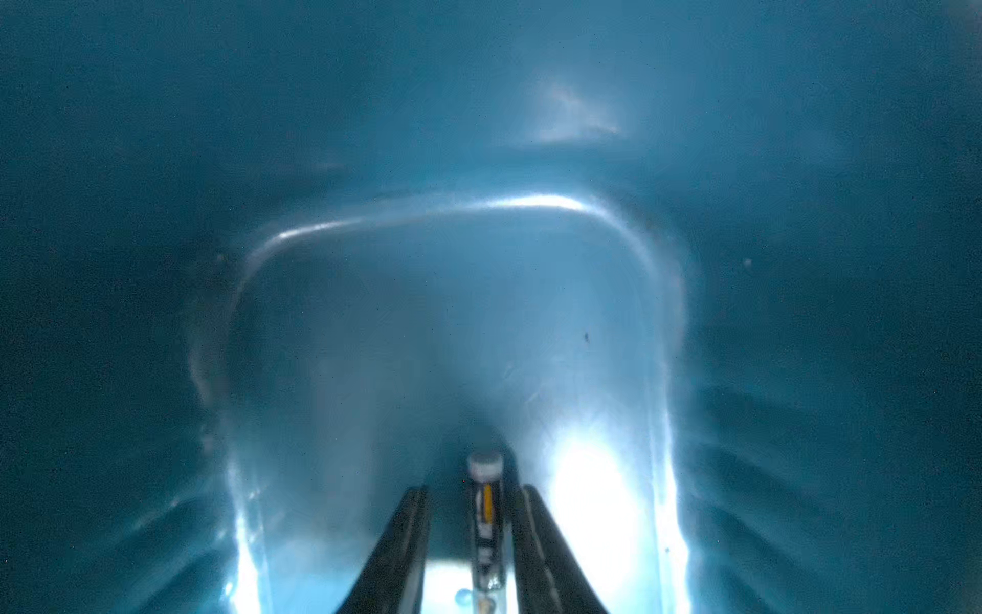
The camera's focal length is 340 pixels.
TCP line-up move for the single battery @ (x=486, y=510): Right 0.2 cm, down 0.1 cm.
